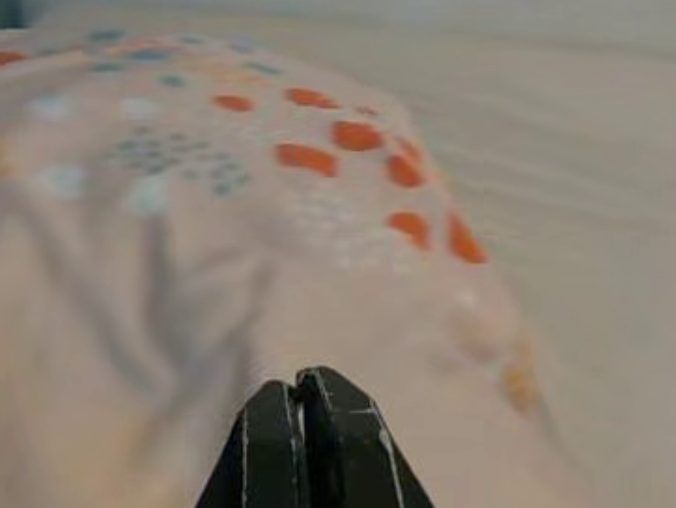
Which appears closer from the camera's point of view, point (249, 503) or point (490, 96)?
point (249, 503)

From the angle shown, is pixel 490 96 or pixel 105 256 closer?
pixel 105 256

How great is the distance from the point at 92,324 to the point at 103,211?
5.6cm

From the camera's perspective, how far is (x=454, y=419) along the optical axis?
26.7 centimetres

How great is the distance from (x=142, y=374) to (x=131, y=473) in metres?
0.036

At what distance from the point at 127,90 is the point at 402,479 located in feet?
1.061

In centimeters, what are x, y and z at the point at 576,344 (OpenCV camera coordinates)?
(14.9, 5.8, 50.2)

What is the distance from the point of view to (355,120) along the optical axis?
0.416 meters

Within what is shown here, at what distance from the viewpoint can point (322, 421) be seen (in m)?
0.089

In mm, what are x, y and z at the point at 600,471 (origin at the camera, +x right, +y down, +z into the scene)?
(139, 116, 417)

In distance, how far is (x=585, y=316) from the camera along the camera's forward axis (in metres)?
0.528

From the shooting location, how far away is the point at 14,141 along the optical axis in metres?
0.303

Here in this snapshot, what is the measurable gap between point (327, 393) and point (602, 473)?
0.368 metres

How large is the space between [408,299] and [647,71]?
0.770 m

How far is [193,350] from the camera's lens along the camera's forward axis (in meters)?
0.243

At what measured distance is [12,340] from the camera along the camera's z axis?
8.99 inches

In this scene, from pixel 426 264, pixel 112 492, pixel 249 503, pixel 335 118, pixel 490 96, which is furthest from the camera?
pixel 490 96

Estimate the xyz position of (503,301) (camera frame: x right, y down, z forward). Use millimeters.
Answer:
(74, 22, 359)

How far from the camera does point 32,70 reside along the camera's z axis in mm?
380

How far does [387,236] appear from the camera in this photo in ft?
1.090

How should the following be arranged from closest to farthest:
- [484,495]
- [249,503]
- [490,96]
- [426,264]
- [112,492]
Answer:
[249,503] < [112,492] < [484,495] < [426,264] < [490,96]

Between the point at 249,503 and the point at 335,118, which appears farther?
the point at 335,118

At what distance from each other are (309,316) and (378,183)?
11.5 cm
